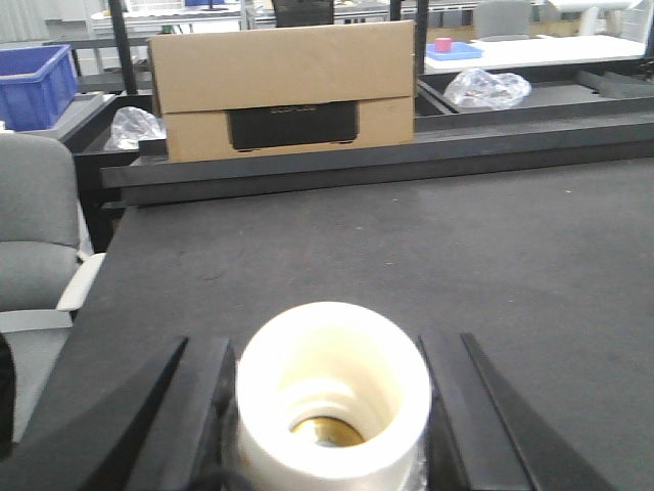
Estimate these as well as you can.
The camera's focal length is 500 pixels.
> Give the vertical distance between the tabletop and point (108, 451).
About 341 mm
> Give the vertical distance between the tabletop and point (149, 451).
About 335 mm
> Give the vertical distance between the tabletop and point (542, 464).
About 337 mm
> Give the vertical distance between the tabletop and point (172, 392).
About 333 mm
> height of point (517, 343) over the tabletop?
About 0 mm
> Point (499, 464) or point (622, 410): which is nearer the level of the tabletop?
Point (622, 410)
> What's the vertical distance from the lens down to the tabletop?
About 400 mm
